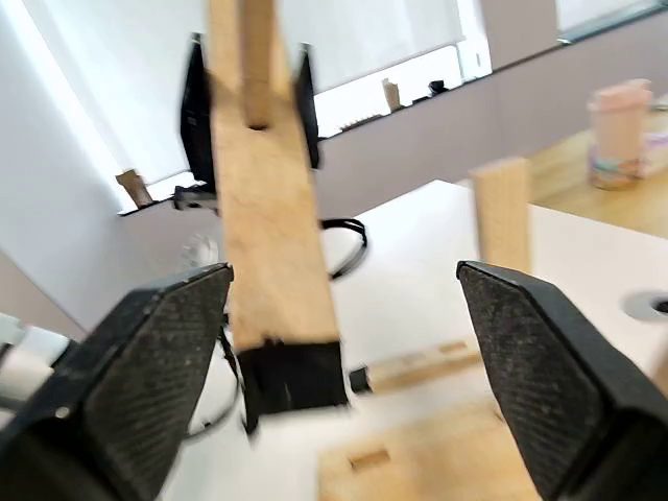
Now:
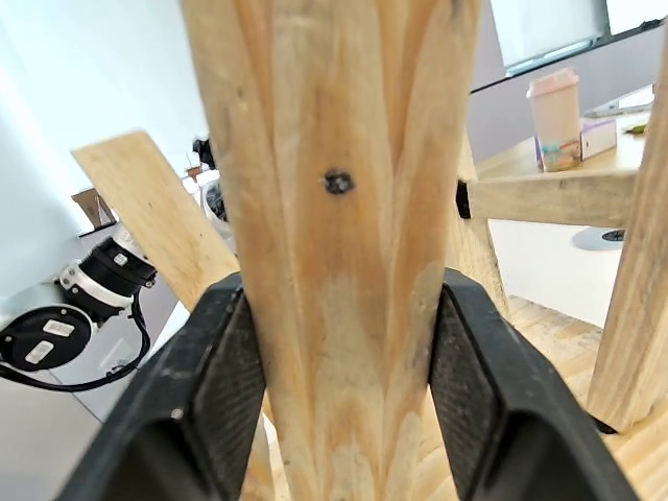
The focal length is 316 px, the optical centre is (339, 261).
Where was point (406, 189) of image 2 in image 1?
out of view
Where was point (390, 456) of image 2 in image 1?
out of view
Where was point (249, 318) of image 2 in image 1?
on the gripper
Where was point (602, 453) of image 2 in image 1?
on the gripper
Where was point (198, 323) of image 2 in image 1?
on the gripper
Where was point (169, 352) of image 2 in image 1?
on the gripper
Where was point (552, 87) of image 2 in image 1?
[617, 103]
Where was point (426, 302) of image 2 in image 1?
out of view
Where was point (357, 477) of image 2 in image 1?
out of view
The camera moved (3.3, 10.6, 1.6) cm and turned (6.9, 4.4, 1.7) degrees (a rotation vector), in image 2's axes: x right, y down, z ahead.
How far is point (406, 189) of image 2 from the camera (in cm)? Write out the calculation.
Same point in image 1: out of view, so can't triangulate
Depth by eye ~ 6.1 cm
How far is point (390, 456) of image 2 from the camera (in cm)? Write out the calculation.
Same point in image 1: out of view, so can't triangulate
Depth by eye ~ 9.0 cm
